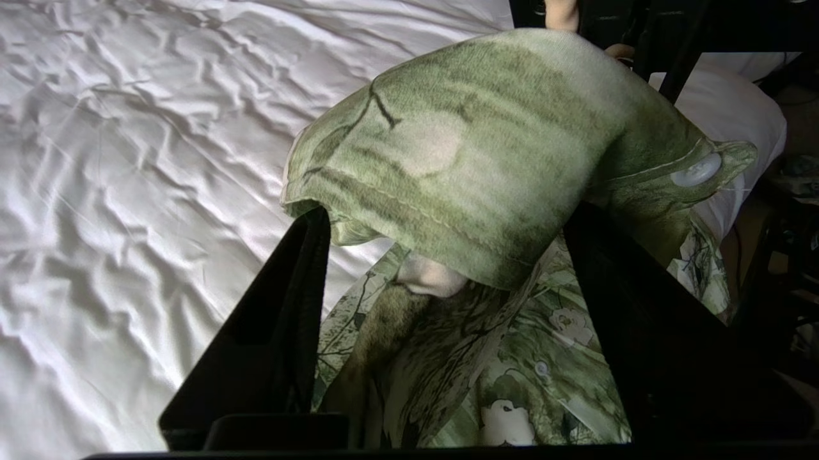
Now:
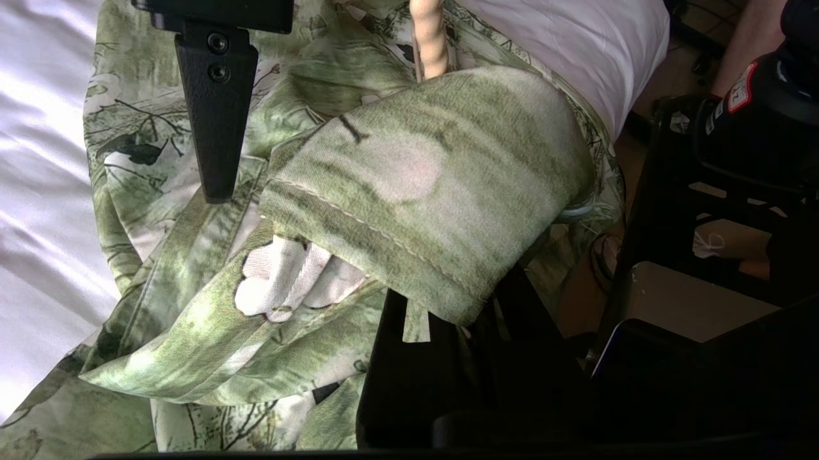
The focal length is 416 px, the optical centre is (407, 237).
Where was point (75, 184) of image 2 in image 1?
[349, 277]
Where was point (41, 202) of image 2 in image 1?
[332, 288]
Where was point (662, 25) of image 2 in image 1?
[778, 131]
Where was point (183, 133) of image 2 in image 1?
hidden
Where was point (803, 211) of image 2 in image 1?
out of view
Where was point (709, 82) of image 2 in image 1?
out of view
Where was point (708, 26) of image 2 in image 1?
out of view
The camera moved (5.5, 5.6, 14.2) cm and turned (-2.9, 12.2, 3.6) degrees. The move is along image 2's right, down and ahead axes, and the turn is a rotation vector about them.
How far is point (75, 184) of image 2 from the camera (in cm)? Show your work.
In image 1: (349, 277)
Lens distortion: small
Corrected for the turn = (349, 277) rotated by (2.9, -12.2, -3.6) degrees = (257, 264)
Shift in x = 257 - 75 = 182 px
Pixels from centre = 257 - 407 = -150 px
Depth = (focal length * move right - pixels from centre * move ahead) / shift = (416 * 5.5 - (-150) * 14.2) / 182 = (2288 - (-2130)) / 182 = 4418 / 182 = 24.3 cm
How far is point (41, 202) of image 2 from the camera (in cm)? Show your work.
In image 1: (332, 288)
Lens distortion: small
Corrected for the turn = (332, 288) rotated by (2.9, -12.2, -3.6) degrees = (239, 277)
Shift in x = 239 - 41 = 198 px
Pixels from centre = 239 - 407 = -168 px
Depth = (focal length * move right - pixels from centre * move ahead) / shift = (416 * 5.5 - (-168) * 14.2) / 198 = (2288 - (-2385.6)) / 198 = 4673.6 / 198 = 23.6 cm
